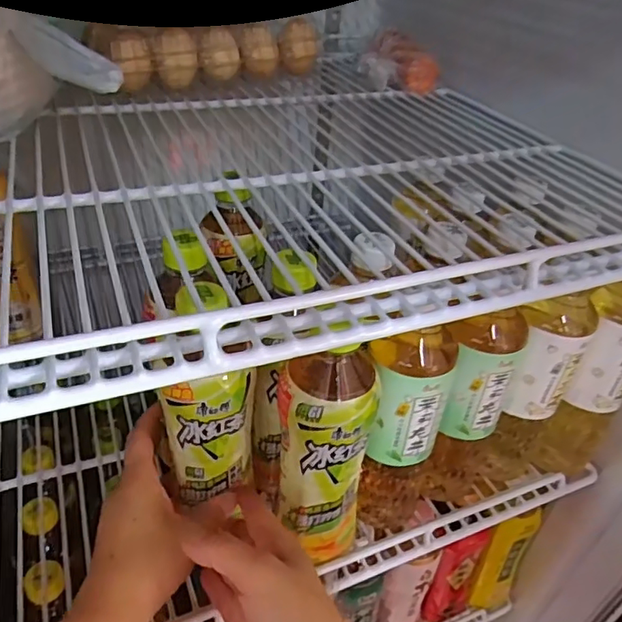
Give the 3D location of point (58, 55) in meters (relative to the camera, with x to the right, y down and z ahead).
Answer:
(-0.161, -0.162, 0.337)

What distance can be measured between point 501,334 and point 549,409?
98mm

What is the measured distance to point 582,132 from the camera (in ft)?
1.590

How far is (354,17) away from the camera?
698 mm

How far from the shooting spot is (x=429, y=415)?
361 mm

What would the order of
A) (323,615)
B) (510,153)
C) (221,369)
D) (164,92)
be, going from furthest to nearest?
(164,92)
(510,153)
(323,615)
(221,369)

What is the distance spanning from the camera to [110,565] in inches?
12.16

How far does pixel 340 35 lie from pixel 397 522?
60.2 centimetres

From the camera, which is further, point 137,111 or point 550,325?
point 137,111

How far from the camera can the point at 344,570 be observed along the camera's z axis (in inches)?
16.14

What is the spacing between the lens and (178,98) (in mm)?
510

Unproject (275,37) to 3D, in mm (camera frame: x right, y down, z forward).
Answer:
(-36, -274, 532)

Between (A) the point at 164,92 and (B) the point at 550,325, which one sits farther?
(A) the point at 164,92

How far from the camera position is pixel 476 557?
0.586 m

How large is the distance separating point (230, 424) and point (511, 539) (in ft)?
1.354

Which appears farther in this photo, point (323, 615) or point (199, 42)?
point (199, 42)

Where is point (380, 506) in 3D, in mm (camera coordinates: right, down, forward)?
(57, 162, 440)

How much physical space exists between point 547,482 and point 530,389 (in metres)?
0.122

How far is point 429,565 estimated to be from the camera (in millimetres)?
536

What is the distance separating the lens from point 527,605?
66.2 centimetres

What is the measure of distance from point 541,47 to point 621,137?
128 mm

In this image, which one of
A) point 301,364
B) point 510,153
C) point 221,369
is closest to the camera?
point 221,369

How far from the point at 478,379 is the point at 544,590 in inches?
16.55
